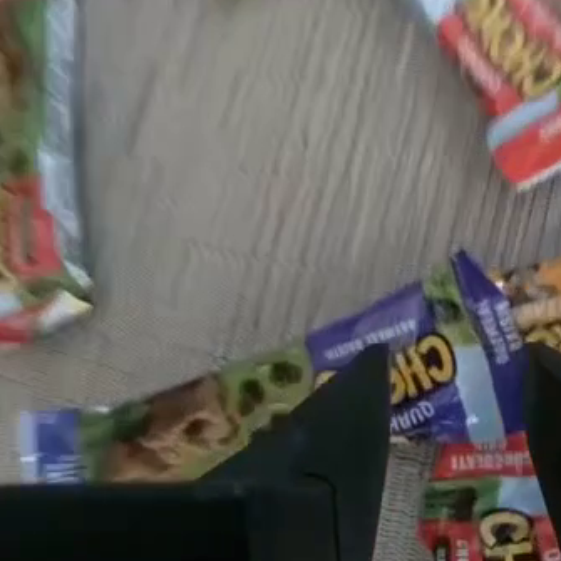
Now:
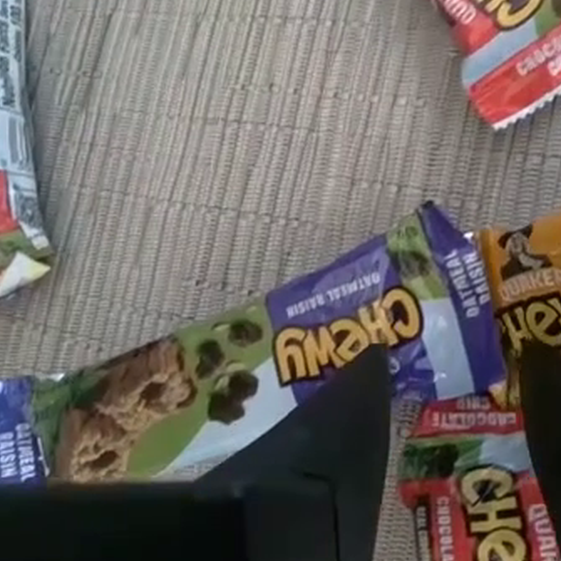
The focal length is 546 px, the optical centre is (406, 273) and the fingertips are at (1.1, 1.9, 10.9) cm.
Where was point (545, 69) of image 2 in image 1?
out of view
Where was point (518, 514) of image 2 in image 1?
[534, 559]
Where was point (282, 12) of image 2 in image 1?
[317, 71]
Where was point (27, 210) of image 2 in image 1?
[72, 250]
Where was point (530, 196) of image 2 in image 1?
[550, 251]
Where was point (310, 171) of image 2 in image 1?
[341, 222]
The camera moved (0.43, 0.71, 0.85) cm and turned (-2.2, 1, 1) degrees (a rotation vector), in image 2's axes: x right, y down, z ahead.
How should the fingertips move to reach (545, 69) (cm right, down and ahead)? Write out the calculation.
In image 1: out of view, so can't triangulate
Estimated depth: about 12.4 cm
Right of the camera = (x - centre x) * depth / focal length = (545 - 406) * 12.4 / 546 = 3.2 cm
Down from the camera = (y - centre y) * depth / focal length = (69 - 273) * 12.4 / 546 = -4.6 cm
From the fingertips = (right, down, depth) - fingertips = (3.2, -4.6, 12.4) - (1.1, 1.9, 10.9) = (2.1, -6.5, 1.5) cm
Between the fingers? no
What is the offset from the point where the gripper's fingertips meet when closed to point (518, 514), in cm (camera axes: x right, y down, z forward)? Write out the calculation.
In image 1: (534, 559)
Lens distortion: small
With the camera's turn undone = (534, 559) rotated by (2.2, -1, -1) degrees = (526, 530)
Disparity in y = 530 - 514 = 16 px
Pixels from centre = 530 - 273 = 257 px
Depth = (focal length * move down - pixels from centre * move ahead) / disparity = (546 * 0.71 - 257 * 0.85) / 16 = (387.66 - 218.45) / 16 = 169.21 / 16 = 10.6 cm
Right of the camera = (x - centre x) * depth / focal length = (518 - 406) * 10.6 / 546 = 2.2 cm
Down from the camera = (y - centre y) * depth / focal length = (514 - 273) * 10.6 / 546 = 4.7 cm
From the fingertips = (right, down, depth) - fingertips = (2.2, 4.7, 10.6) - (1.1, 1.9, 10.9) = (1.1, 2.8, -0.3) cm
Between the fingers? no
